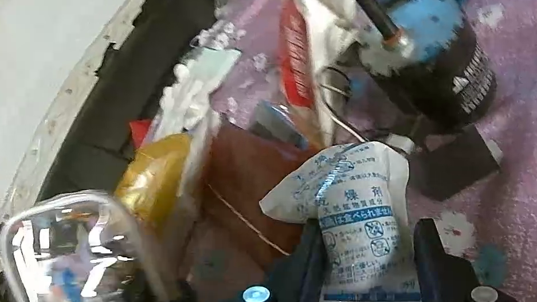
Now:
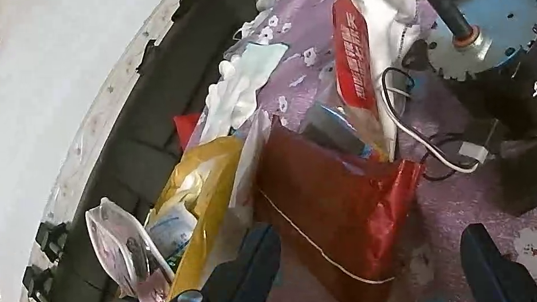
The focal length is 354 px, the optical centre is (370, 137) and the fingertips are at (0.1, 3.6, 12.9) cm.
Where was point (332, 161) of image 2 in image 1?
[273, 153]
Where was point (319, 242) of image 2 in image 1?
[259, 226]
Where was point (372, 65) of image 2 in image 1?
[311, 65]
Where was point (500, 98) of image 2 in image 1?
[425, 95]
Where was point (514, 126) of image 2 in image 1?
[440, 121]
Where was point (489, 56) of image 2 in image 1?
[413, 54]
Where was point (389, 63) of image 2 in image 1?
[327, 63]
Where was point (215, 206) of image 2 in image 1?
[164, 198]
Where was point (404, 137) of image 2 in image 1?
[341, 131]
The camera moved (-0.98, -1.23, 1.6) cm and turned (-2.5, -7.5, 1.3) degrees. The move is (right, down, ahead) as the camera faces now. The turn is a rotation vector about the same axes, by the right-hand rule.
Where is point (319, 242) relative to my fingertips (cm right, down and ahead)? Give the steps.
Same point in image 1: (259, 226)
Lens distortion: small
Without the rotation = (259, 226) rotated by (2.5, 7.5, -1.3) degrees = (311, 209)
Disparity in y = 209 - 242 = -33 px
Pixels from centre = 209 - 137 = 72 px
Depth = (focal length × move down - pixels from centre × move ahead) / disparity = (354 × (-1.23) - 72 × 1.6) / (-33) = (-435.42 - 115.2) / (-33) = -550.62 / (-33) = 16.7 cm
Right of the camera ≈ -2.5 cm
Down from the camera ≈ 5.1 cm
Offset = (right, down, depth) - fingertips = (-2.5, 5.1, 16.7) - (0.1, 3.6, 12.9) = (-2.6, 1.5, 3.8) cm
Between the fingers? no
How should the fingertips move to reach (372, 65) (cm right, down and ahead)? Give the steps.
Same point in image 1: (311, 65)
Lens distortion: too large to triangulate
Depth ≈ 18.2 cm
Right of the camera = (x - centre x) × depth / focal length = (372 - 370) × 18.2 / 354 = 0.1 cm
Down from the camera = (y - centre y) × depth / focal length = (65 - 137) × 18.2 / 354 = -3.7 cm
Offset = (right, down, depth) - fingertips = (0.1, -3.7, 18.2) - (0.1, 3.6, 12.9) = (0.0, -7.3, 5.3) cm
Between the fingers? no
